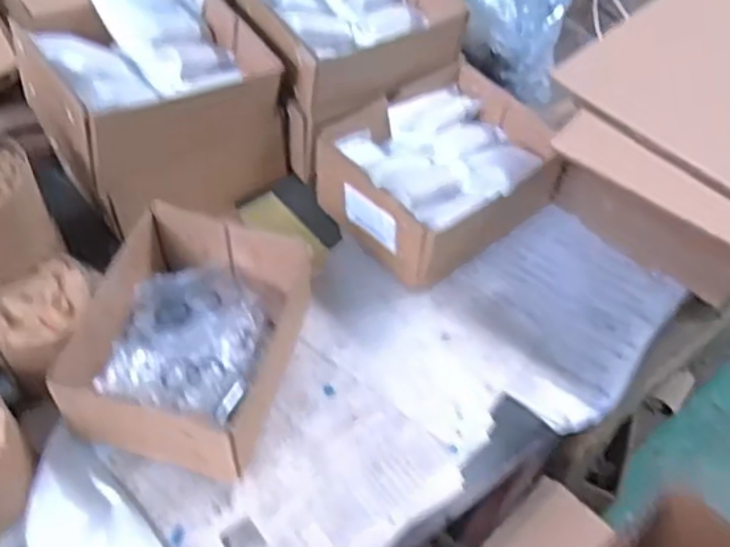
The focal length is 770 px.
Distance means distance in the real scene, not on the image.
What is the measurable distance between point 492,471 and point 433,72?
393mm

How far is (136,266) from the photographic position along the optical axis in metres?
0.651

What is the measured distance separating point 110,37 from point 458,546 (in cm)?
73.4

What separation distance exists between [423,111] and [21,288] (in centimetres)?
41.0

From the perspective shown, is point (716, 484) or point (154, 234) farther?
point (716, 484)

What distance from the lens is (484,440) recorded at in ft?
2.103

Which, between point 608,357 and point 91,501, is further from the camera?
point 608,357

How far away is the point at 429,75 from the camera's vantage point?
2.545ft

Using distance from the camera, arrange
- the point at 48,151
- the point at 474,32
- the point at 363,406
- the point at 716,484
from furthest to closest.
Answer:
1. the point at 716,484
2. the point at 474,32
3. the point at 48,151
4. the point at 363,406

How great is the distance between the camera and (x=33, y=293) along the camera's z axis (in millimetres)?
637

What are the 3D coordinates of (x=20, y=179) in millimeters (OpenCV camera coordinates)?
(-266, -73, 598)

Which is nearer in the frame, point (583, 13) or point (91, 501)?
point (91, 501)

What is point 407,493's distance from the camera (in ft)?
1.989

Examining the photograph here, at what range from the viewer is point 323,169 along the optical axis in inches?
28.74

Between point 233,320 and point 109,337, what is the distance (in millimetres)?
100

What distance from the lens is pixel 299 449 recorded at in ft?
2.064

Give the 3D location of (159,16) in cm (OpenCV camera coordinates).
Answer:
(-19.0, -23.8, 71.6)

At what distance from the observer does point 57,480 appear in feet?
1.914

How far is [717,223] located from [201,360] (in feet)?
1.401

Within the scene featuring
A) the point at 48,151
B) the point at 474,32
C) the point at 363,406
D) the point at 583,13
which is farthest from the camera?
the point at 583,13

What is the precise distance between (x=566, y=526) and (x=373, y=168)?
1.345ft

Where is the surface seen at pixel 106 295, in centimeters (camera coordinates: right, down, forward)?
(-20.9, 1.8, 62.5)

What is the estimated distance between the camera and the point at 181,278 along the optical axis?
2.168 ft
